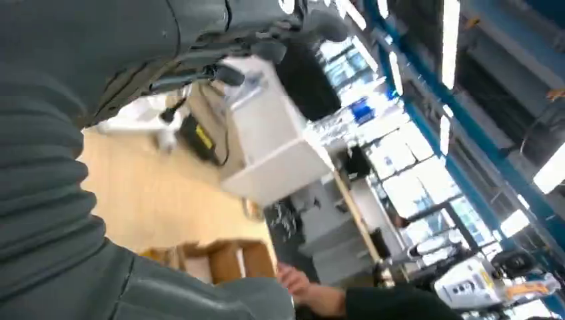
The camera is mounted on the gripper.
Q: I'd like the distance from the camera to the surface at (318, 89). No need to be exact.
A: About 73 cm.
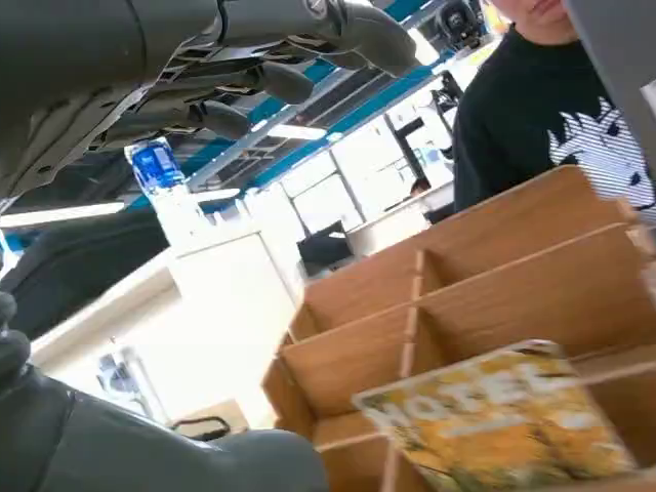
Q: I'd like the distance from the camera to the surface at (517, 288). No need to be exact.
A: About 20 cm.
